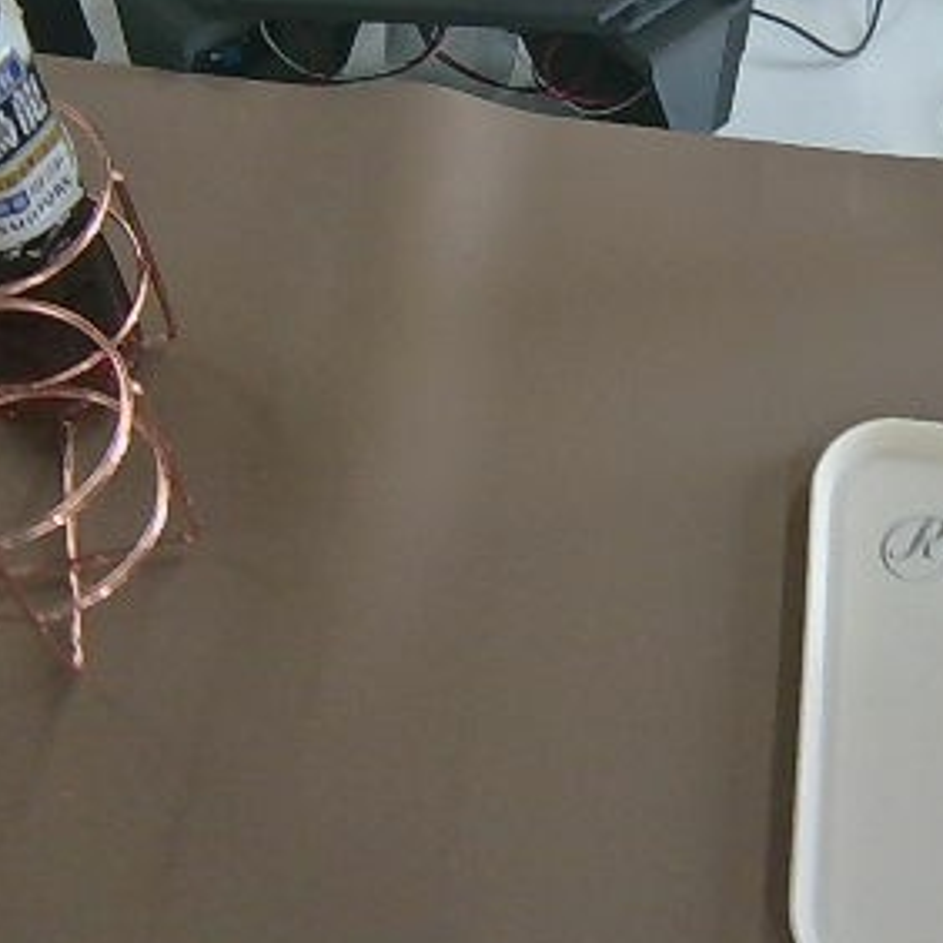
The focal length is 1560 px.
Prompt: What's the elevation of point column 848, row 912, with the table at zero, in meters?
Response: Its height is 0.000 metres.

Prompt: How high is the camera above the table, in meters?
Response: It's 0.540 metres up.

